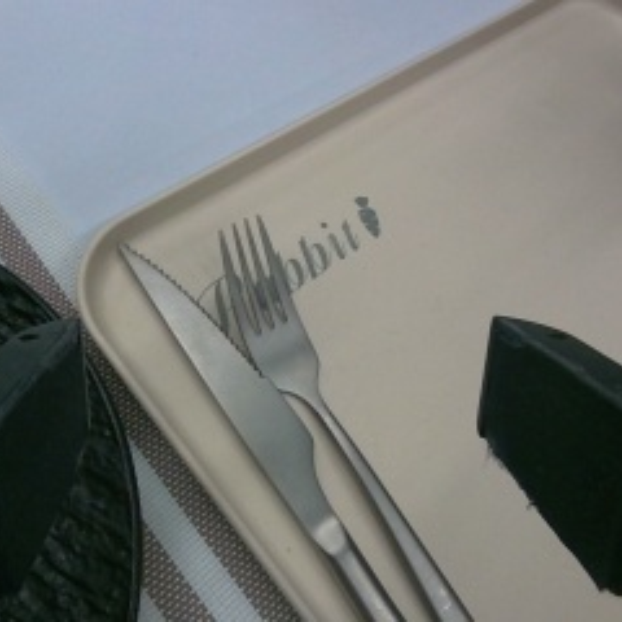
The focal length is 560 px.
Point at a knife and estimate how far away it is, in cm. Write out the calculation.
Location: (273, 434)
Edges: (244, 443), (292, 411)
Apparent size = sqrt((292 - 244)^2 + (443 - 411)^2) = 58 px
Actual size: about 2.0 cm
Depth = focal length * actual size / apparent size = 560 * 2.0 / 58 = 19.3 cm
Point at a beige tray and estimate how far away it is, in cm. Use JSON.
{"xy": [563, 159], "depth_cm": 28.1}
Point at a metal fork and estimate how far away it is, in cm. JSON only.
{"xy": [270, 322], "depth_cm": 21.0}
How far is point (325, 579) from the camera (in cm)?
17.7
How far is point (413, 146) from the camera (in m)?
0.263
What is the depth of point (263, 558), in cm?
17.1
